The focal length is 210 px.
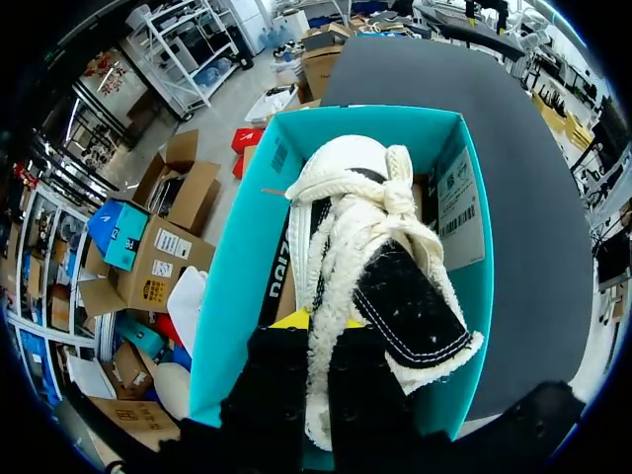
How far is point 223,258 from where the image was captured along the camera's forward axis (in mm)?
169

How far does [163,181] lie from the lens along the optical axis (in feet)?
4.112

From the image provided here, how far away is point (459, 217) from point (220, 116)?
2610mm

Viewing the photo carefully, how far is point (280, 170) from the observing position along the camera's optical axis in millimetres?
240

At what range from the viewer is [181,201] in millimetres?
1100

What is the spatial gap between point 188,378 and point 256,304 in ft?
2.799

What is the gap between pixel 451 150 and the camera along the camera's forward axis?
18.7 centimetres

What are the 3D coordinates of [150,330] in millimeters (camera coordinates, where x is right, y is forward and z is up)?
(-938, 788, -555)

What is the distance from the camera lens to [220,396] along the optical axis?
145 mm

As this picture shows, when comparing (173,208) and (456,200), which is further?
(173,208)

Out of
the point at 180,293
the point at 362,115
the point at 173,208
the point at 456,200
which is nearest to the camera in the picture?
the point at 456,200

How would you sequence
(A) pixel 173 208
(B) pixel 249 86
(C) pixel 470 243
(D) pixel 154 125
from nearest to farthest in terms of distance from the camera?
(C) pixel 470 243 → (A) pixel 173 208 → (B) pixel 249 86 → (D) pixel 154 125

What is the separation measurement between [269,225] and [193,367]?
0.556 ft

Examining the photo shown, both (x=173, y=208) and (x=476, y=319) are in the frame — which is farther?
(x=173, y=208)

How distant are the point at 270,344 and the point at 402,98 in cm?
50.8

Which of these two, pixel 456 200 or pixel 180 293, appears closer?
pixel 456 200

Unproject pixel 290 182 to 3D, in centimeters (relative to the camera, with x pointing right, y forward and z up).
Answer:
(-3.5, 26.1, 6.3)

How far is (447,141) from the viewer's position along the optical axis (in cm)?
19.5

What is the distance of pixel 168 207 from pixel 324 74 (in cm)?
143.5

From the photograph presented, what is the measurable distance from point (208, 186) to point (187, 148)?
0.421 meters

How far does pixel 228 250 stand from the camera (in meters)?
0.175

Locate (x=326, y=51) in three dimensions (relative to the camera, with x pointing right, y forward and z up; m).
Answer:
(0.057, 1.026, 1.220)

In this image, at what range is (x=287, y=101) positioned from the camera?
1288mm
